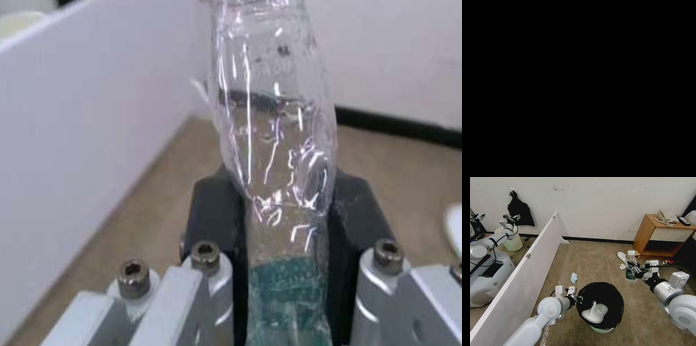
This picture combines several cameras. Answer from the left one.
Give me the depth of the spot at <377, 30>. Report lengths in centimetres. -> Roughly 104.8 centimetres from the viewpoint.
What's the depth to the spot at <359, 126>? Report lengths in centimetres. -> Close to 118.0 centimetres.
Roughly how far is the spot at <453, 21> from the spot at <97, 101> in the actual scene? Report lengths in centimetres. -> Estimated: 95.2 centimetres.
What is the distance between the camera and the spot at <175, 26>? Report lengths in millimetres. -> 1159 millimetres, roughly.
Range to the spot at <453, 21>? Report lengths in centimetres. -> That's 95.5 centimetres.
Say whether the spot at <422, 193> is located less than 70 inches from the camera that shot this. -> Yes.
